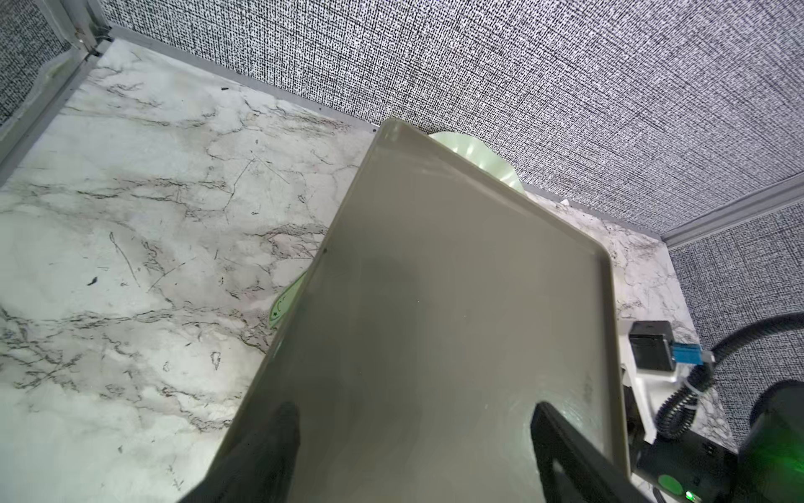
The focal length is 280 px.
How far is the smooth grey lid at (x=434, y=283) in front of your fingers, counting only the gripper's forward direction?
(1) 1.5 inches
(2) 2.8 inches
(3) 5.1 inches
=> (2)
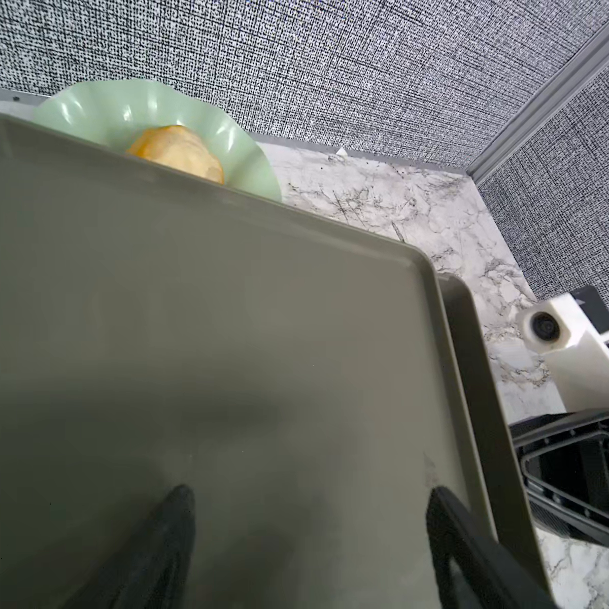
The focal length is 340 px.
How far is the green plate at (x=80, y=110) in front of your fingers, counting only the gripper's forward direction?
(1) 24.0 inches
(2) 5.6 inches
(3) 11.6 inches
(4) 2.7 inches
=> (3)
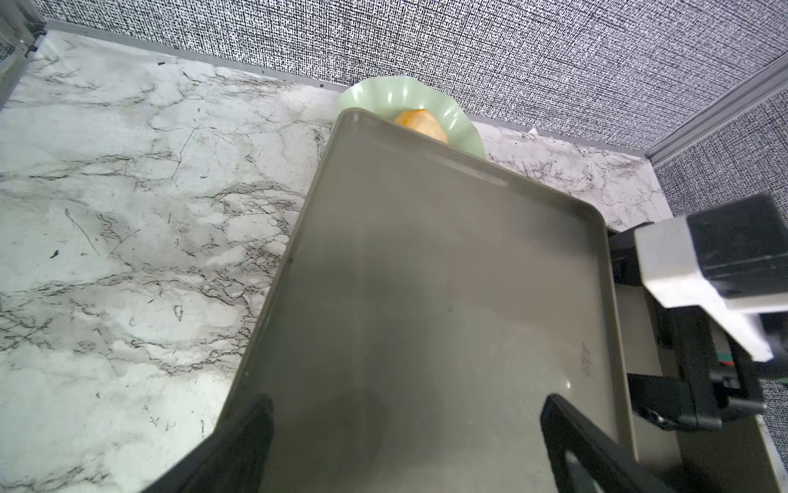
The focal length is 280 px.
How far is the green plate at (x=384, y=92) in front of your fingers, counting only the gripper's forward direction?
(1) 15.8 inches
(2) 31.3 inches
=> (1)
